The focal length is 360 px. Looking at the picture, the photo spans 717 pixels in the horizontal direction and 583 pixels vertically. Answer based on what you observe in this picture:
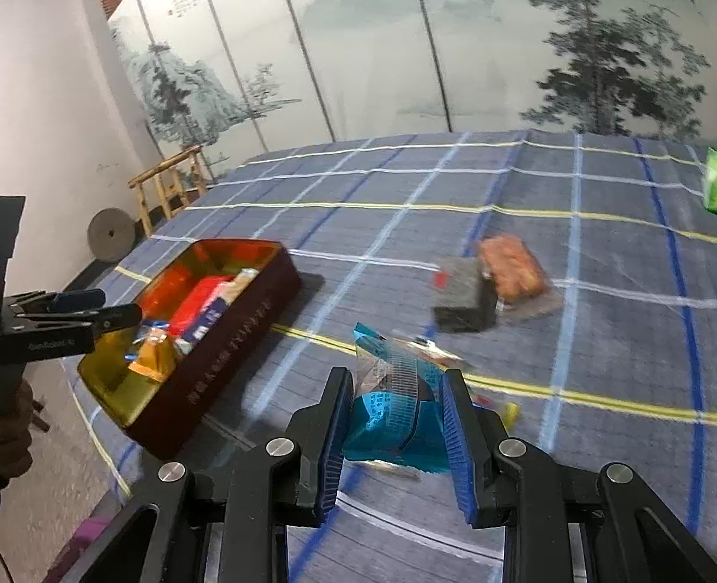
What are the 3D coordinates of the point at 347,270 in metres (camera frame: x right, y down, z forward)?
(-0.011, -0.021, 0.377)

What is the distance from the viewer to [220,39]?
1.314 meters

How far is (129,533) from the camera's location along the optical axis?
0.049m

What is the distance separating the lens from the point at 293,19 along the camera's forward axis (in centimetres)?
108.4

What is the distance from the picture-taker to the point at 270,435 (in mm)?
250

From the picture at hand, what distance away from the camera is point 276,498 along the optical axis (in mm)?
65

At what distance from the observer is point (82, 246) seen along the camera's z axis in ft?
8.347

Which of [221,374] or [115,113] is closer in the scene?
[221,374]

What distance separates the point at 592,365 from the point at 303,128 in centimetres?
151.0

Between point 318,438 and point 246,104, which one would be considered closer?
point 318,438

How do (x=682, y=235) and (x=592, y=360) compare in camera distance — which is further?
(x=682, y=235)

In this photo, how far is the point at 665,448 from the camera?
143 millimetres

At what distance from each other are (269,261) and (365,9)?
3.590 feet

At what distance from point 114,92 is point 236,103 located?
6.473 feet

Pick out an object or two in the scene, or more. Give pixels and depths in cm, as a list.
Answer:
- blue packet (392, 415): 9.8 cm
- cloth (628, 332): 21.3 cm

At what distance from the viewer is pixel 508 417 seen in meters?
0.204

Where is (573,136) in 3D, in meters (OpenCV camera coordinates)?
(0.354, -0.261, 0.492)

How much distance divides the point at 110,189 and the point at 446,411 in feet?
11.663
